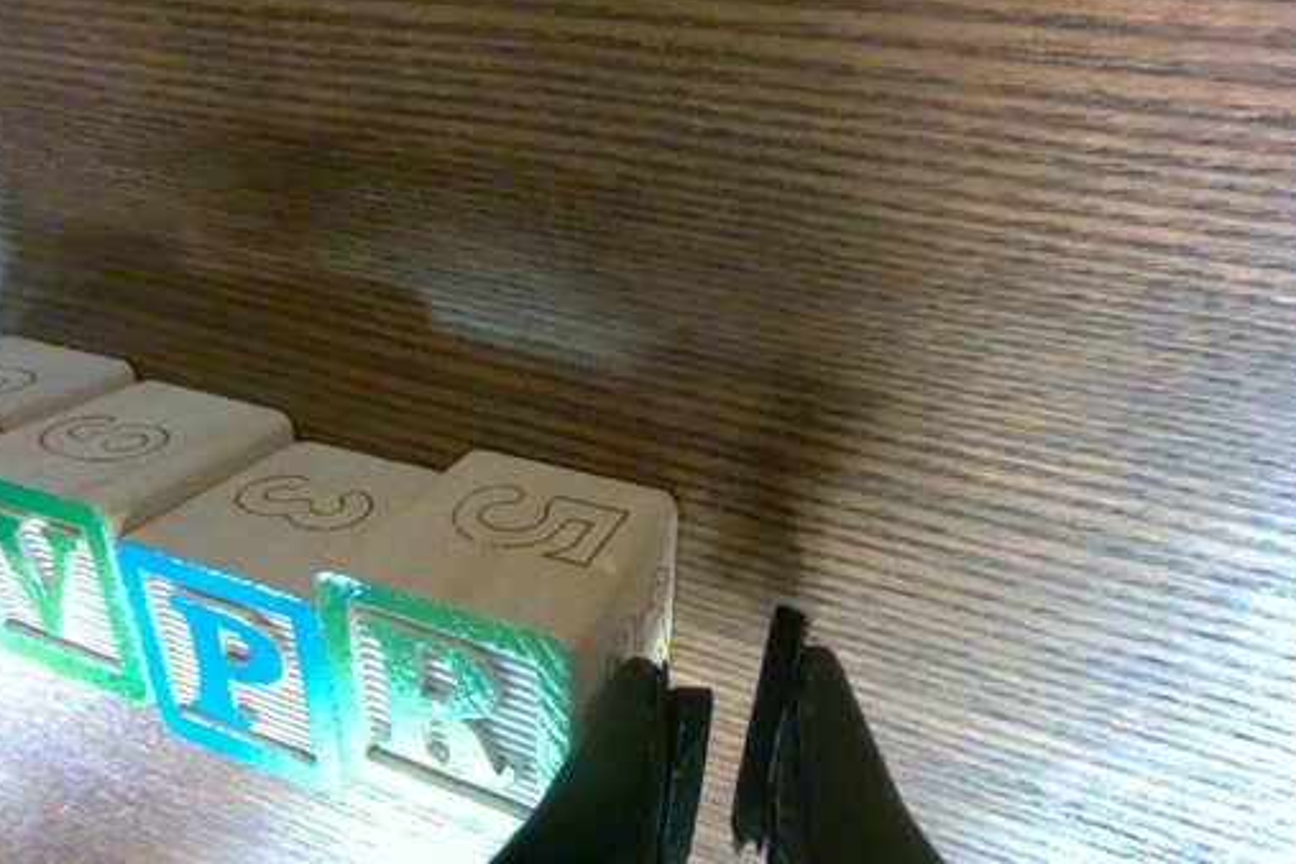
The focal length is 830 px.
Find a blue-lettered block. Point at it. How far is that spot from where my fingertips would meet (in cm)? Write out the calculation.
Where the fingertips would meet: pixel (668, 706), depth ≈ 9.5 cm
Blue-lettered block: pixel (221, 566), depth ≈ 9.3 cm
Forward = object depth - fingertip depth = 9.3 - 9.5 = -0.2 cm
Right of the fingertips ≈ -5.0 cm
Down from the fingertips ≈ -1.6 cm
Total distance = √(forward² + right² + down²) = √((-0.2)² + (-5.0)² + (-1.6)²) = 5.3 cm
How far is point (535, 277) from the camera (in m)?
0.100
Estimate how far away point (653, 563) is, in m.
0.099
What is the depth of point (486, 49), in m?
0.092
